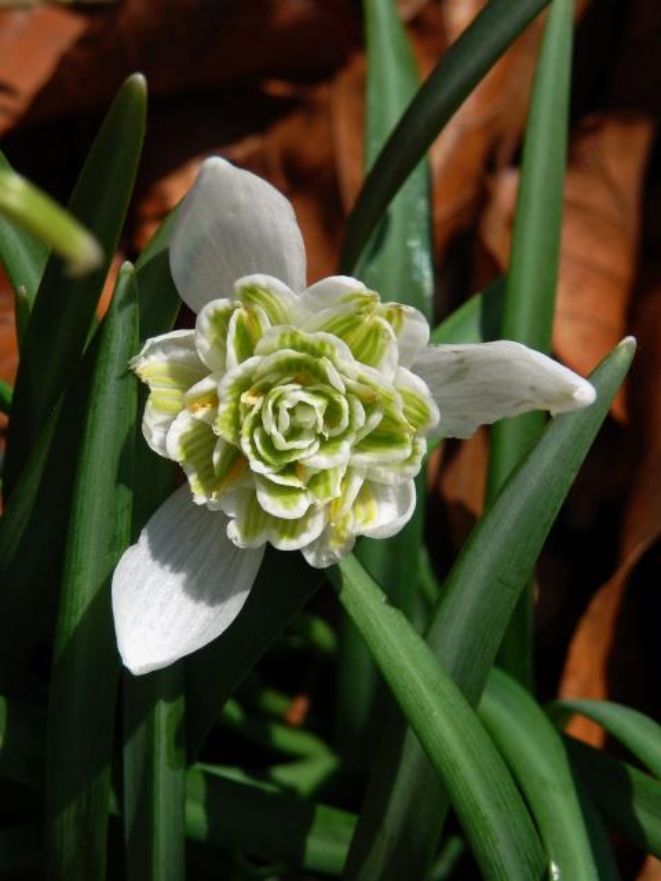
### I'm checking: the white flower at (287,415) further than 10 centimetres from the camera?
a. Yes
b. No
a. Yes

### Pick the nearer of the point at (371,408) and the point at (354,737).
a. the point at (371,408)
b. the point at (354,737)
a. the point at (371,408)

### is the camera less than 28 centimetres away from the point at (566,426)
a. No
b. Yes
b. Yes

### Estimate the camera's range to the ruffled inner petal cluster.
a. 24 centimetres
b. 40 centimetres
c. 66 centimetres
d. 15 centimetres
d. 15 centimetres

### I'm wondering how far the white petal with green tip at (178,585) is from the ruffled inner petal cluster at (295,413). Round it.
2 centimetres

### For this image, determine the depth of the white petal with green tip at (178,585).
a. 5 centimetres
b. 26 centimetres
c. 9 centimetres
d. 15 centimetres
d. 15 centimetres

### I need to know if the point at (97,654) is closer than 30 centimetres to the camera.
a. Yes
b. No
a. Yes

